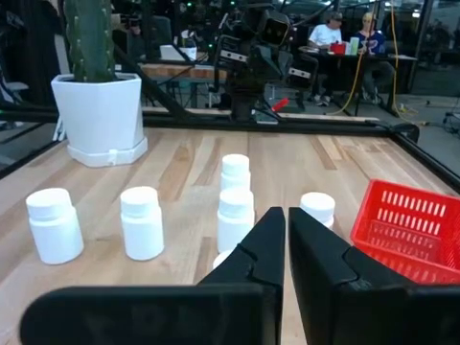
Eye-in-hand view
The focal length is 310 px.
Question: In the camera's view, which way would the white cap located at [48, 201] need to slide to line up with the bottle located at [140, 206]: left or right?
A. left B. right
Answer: B

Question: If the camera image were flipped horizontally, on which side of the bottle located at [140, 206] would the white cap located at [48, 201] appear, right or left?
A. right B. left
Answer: A

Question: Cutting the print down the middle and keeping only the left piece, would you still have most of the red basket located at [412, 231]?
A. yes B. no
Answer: B

